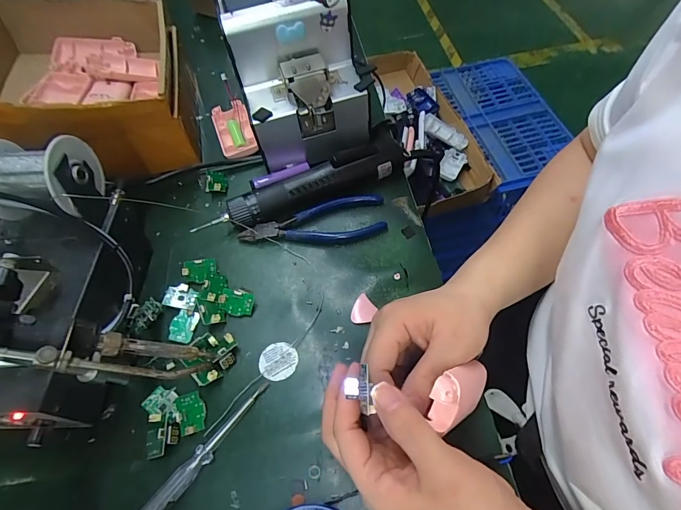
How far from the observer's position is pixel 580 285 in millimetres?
242

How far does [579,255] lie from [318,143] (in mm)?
282

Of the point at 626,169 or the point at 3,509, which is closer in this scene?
the point at 626,169

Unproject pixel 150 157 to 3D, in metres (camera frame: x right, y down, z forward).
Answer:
(-0.214, -0.110, 0.427)

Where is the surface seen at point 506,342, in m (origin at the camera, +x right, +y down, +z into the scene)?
(0.171, 0.090, 0.391)

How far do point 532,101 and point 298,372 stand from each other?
0.98 metres

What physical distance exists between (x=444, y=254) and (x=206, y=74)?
710 millimetres

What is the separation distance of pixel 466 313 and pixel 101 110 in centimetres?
37.9

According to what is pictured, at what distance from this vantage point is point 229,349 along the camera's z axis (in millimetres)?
329

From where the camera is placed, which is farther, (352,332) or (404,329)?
(352,332)

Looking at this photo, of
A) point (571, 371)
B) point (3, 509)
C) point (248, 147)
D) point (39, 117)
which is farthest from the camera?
point (248, 147)

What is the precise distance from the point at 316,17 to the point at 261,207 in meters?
0.19

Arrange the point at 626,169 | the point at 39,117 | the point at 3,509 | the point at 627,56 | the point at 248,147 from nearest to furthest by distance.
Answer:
the point at 626,169, the point at 3,509, the point at 39,117, the point at 248,147, the point at 627,56

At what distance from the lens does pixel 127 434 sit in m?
0.31

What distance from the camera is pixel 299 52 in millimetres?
390

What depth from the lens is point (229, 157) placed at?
45.1cm

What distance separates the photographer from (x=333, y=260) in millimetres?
387

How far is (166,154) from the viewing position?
433 millimetres

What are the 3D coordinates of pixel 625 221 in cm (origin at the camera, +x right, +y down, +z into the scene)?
(16.0, -1.9, 21.3)

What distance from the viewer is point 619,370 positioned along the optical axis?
0.678 feet

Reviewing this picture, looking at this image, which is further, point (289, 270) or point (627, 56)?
point (627, 56)

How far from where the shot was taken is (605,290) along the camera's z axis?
221 millimetres

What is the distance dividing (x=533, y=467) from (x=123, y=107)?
48.8 centimetres
